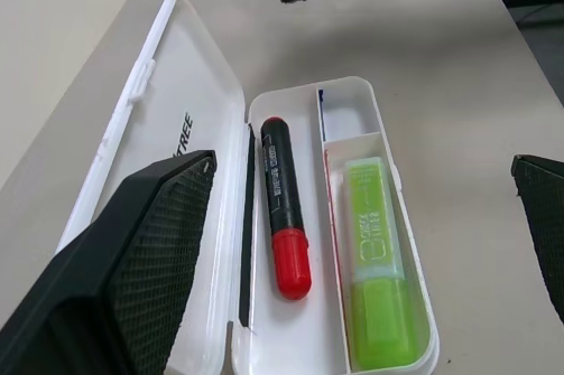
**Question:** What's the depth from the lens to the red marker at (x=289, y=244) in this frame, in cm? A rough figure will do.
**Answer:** Around 22 cm.

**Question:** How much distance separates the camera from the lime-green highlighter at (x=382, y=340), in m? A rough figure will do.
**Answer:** Around 0.18 m.

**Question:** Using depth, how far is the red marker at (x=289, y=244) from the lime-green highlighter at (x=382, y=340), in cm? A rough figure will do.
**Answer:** Around 6 cm.

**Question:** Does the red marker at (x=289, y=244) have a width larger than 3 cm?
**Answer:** no

